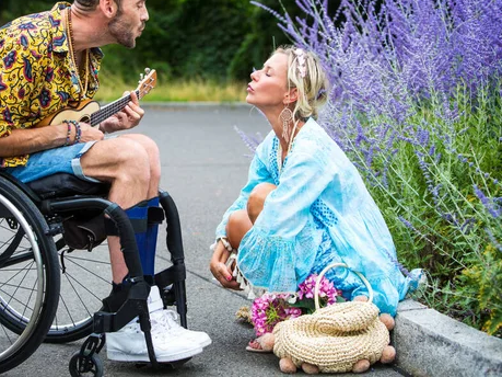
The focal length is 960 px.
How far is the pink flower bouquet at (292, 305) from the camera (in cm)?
374.2
